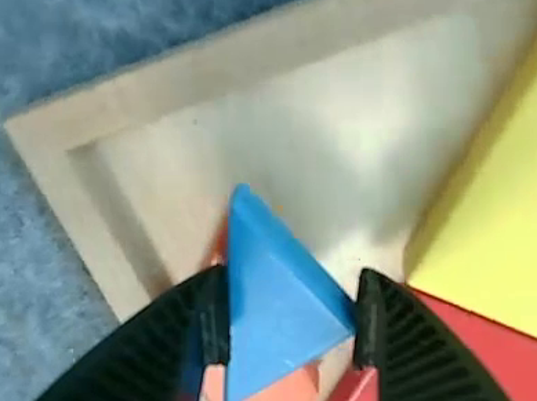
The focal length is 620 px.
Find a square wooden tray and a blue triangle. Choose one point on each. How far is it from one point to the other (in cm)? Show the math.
Square wooden tray: at (337, 102), depth ≈ 11.9 cm
Blue triangle: at (291, 313), depth ≈ 11.6 cm
Difference in the image plane ≈ 4.1 cm
Depth difference = 11.9 - 11.6 = 0.3 cm
Straight-line distance = √(difference in the image plane² + depth difference²) = √(4.1² + 0.3²) = 4.1 cm
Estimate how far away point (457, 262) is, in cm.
12.3
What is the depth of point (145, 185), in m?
0.128
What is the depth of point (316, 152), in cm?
12.3
